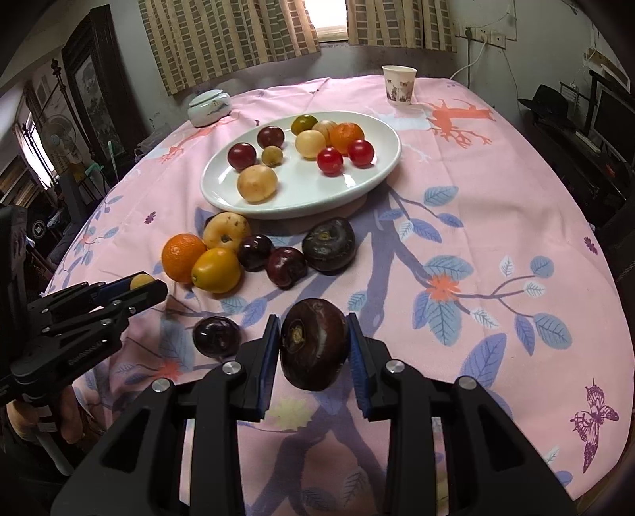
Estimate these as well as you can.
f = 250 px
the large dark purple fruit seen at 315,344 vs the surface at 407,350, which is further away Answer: surface at 407,350
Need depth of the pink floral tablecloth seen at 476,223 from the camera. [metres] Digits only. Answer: 0.199
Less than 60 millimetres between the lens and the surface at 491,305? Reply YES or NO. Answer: NO
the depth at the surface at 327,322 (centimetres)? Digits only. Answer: 9.9
